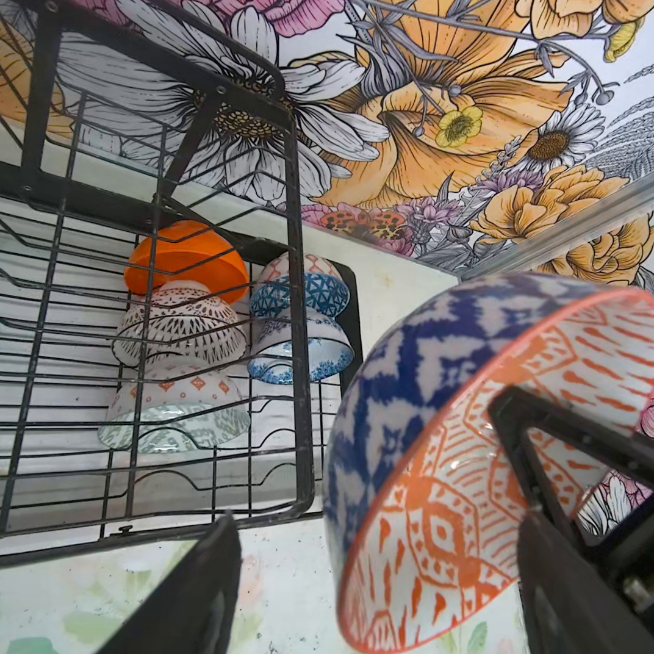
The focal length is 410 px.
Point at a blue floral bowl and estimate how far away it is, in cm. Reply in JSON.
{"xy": [423, 498], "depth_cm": 15.8}
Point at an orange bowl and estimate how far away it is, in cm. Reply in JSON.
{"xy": [186, 246], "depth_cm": 37.8}
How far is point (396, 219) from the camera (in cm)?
68.0
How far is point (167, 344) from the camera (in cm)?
33.2
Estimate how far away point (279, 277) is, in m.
0.44
